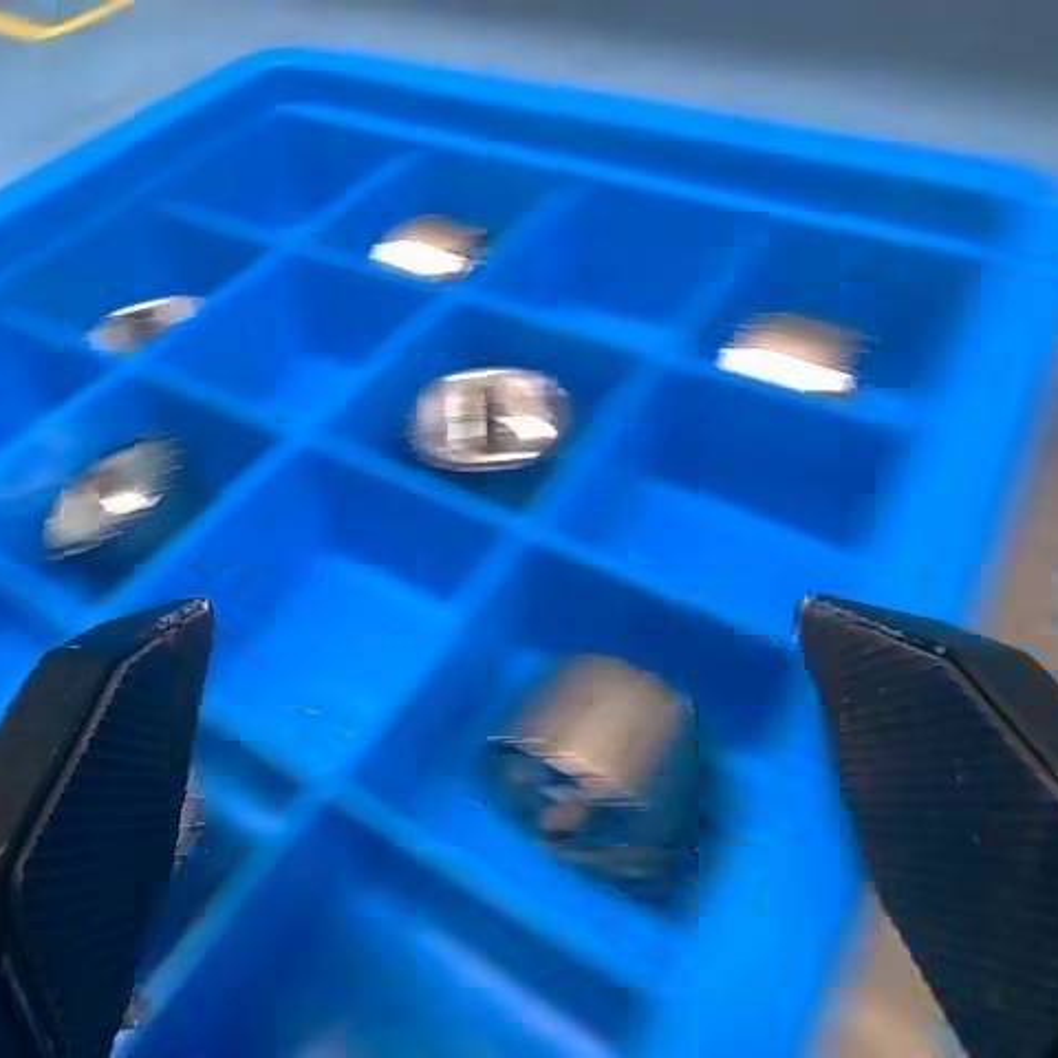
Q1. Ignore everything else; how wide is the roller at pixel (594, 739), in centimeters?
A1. 3.4cm

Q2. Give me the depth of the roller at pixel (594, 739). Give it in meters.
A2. 0.139m

